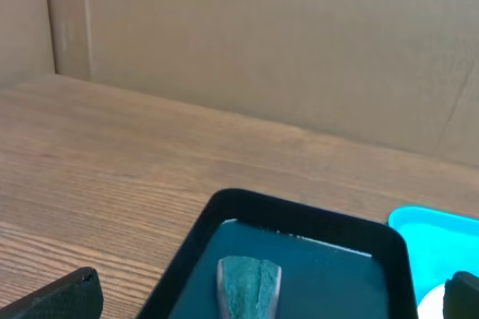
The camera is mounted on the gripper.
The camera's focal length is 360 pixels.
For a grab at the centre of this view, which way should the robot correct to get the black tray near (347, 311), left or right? right
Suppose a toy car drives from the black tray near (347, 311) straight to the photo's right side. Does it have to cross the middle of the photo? no
